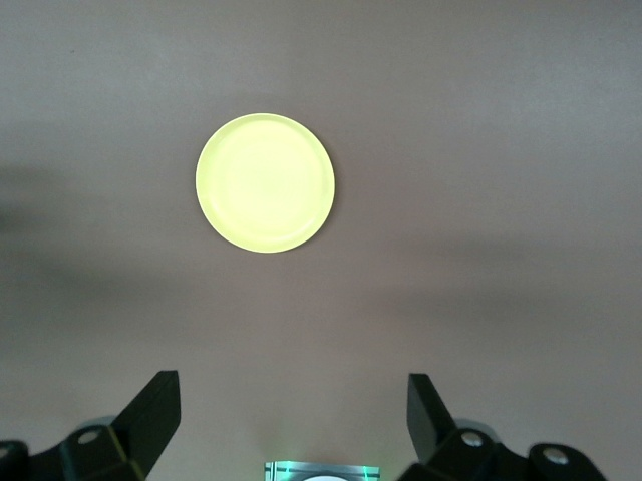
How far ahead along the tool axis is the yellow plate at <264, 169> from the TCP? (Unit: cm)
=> 37.9 centimetres
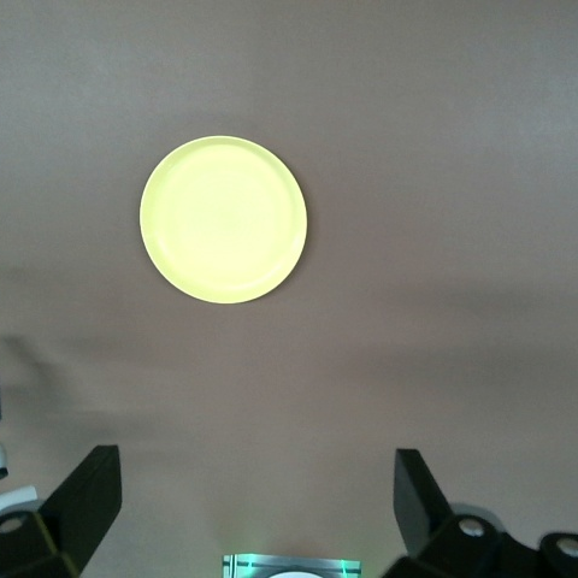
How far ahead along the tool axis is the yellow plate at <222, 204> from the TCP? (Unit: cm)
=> 37.9 centimetres
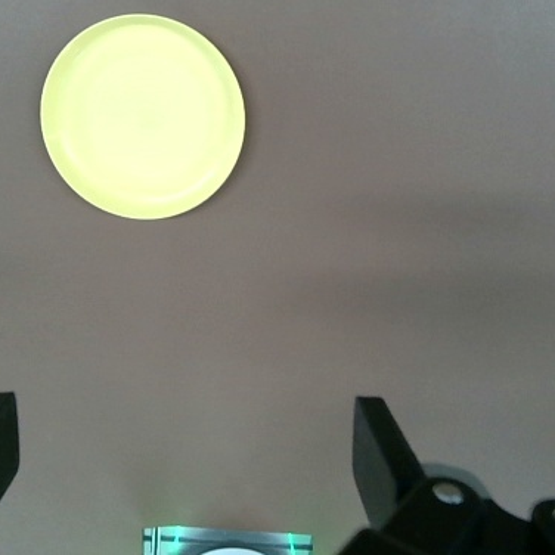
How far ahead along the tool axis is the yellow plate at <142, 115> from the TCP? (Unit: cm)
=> 38.1 centimetres
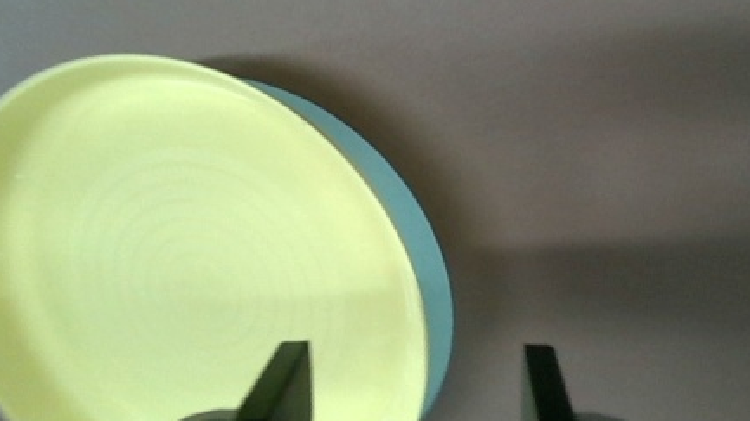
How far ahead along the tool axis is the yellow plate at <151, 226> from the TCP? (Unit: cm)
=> 10.3 centimetres
